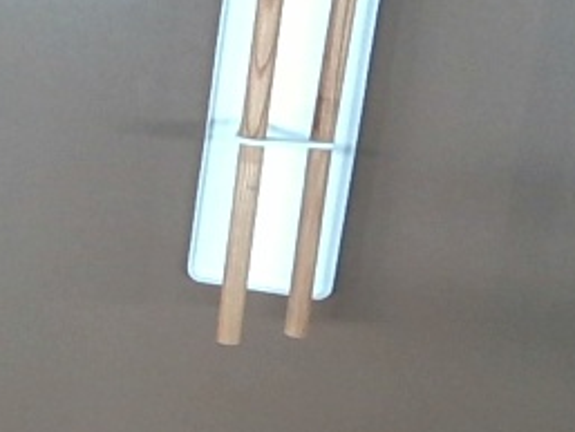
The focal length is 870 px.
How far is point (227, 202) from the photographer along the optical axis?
0.61 meters

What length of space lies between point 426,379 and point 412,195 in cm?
14.0

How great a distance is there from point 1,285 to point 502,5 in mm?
416

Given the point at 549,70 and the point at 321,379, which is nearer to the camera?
the point at 549,70

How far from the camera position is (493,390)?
657mm

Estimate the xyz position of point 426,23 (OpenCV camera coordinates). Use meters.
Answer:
(0.096, -0.134, 0.608)

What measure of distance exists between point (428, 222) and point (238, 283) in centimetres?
18.6

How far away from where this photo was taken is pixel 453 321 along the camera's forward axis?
648 millimetres

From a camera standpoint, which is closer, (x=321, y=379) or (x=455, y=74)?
(x=455, y=74)

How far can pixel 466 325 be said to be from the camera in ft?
2.13

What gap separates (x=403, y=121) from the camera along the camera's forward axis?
2.035 ft

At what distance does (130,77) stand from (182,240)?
0.406 ft

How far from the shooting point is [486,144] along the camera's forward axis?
623mm

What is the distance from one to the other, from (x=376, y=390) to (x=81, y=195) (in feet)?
0.86

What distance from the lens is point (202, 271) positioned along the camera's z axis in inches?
24.76

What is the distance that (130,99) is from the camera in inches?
24.27

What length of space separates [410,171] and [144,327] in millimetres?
228

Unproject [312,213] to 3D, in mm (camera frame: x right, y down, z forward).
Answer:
(14, -1, 527)

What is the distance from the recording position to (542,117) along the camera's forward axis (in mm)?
620

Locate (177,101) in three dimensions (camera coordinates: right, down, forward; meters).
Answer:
(-0.079, -0.082, 0.617)

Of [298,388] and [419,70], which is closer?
[419,70]
